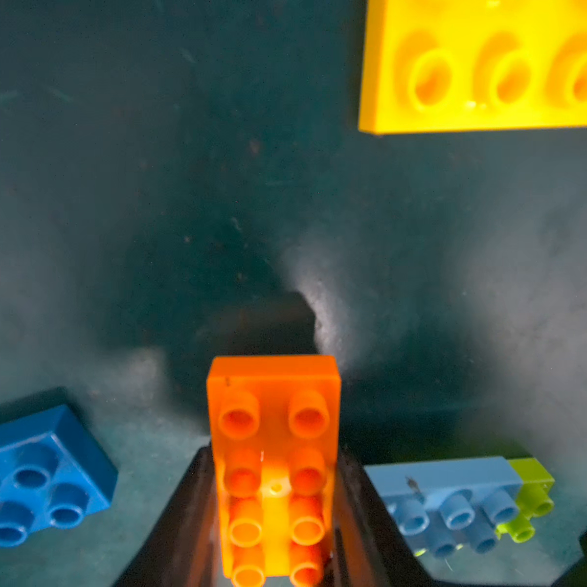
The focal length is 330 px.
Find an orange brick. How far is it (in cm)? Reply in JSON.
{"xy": [272, 396], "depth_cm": 7.7}
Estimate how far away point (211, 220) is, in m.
0.08
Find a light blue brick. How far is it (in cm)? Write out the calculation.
Location: (443, 488)
Edge pixels: (442, 460), (449, 554)
Apparent span = √((449 − 442)² + (554 − 460)²) = 94 px
Actual span ≈ 3.3 cm
Depth = focal length × actual span / apparent span = 330 × 3.3 / 94 = 11.6 cm
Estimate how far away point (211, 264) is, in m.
0.08
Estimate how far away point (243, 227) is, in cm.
7.8
